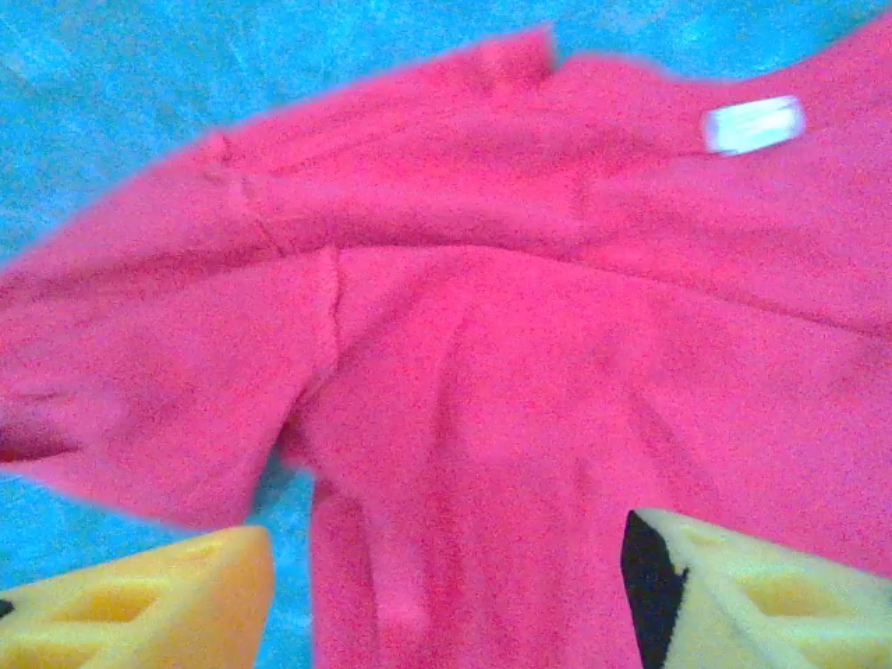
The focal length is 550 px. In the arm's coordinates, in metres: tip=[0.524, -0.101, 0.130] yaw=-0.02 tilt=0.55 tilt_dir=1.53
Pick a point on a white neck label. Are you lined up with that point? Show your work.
White neck label: at (753, 123)
Where the gripper would land: (446, 455)
Offset right in the image ≈ 0.124 m
Offset up in the image ≈ 0.130 m
Image right, in the arm's axes = (cos(yaw), sin(yaw)) = (cos(-0.02), sin(-0.02)) = (1.000, -0.020)
Image up, in the arm's axes = (-sin(yaw), cos(yaw)) = (0.020, 1.000)
Move = offset right × image right + offset up × image up = 0.124 × (1.000, -0.020) + 0.130 × (0.020, 1.000) = (0.127, 0.128) m
Target = tip + move = (0.524, -0.101) + (0.127, 0.128) = (0.651, 0.027) m
Distance to move = √(0.127² + 0.128²) = 0.180 m
Lined up (within 0.02 m)? 0.180 ≥ 0.02, so no
